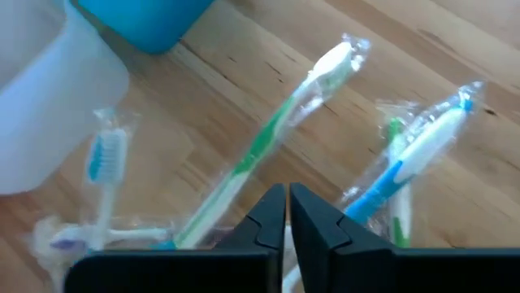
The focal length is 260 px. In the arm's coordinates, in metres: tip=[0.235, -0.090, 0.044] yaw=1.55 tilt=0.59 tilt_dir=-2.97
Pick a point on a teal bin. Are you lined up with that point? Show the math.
Teal bin: pixel (152, 23)
Spot straight below the gripper: (293, 195)
Error right in the image ≈ -0.083 m
Error up in the image ≈ 0.102 m
Image right, in the arm's axes = (cos(yaw), sin(yaw)) = (cos(1.55), sin(1.55)) = (0.021, 1.000)
Image up, in the arm's axes = (-sin(yaw), cos(yaw)) = (-1.000, 0.021)
Move = error right × image right + error up × image up = -0.083 × (0.021, 1.000) + 0.102 × (-1.000, 0.021) = (-0.104, -0.081) m
Target = tip + move = (0.235, -0.090) + (-0.104, -0.081) = (0.131, -0.171) m
Distance to move = √((-0.104)² + (-0.081)²) = 0.132 m
Lined up (within 0.02 m)? 0.132 ≥ 0.02, so no
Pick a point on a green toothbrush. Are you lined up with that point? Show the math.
Green toothbrush: pixel (340, 63)
Spot straight below the gripper: (293, 195)
Error right in the image ≈ 0.032 m
Error up in the image ≈ 0.087 m
Image right, in the arm's axes = (cos(yaw), sin(yaw)) = (cos(1.55), sin(1.55)) = (0.021, 1.000)
Image up, in the arm's axes = (-sin(yaw), cos(yaw)) = (-1.000, 0.021)
Move = error right × image right + error up × image up = 0.032 × (0.021, 1.000) + 0.087 × (-1.000, 0.021) = (-0.086, 0.034) m
Target = tip + move = (0.235, -0.090) + (-0.086, 0.034) = (0.149, -0.056) m
Distance to move = √((-0.086)² + 0.034²) = 0.092 m
Lined up (within 0.02 m)? 0.092 ≥ 0.02, so no
